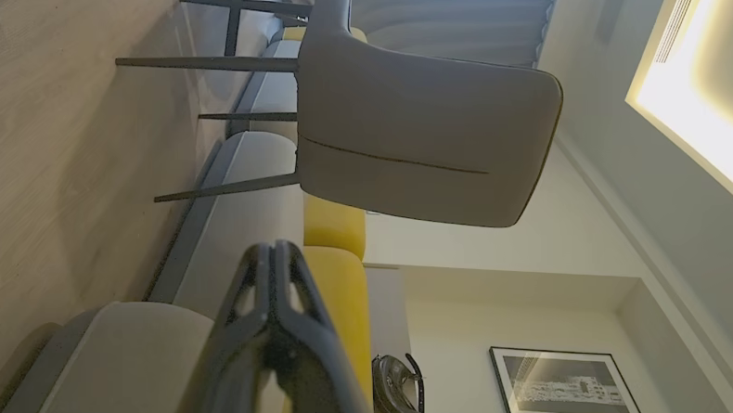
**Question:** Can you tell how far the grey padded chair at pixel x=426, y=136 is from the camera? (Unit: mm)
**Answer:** 1019 millimetres

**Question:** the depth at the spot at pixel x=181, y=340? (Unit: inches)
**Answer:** 26.1 inches

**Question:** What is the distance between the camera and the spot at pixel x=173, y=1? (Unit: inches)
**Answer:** 48.9 inches

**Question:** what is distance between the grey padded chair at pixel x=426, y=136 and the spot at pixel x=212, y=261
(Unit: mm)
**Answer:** 637 millimetres

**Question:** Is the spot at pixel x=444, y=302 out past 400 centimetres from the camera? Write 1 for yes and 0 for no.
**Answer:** 0

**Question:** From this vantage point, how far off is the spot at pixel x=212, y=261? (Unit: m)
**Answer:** 1.176 metres

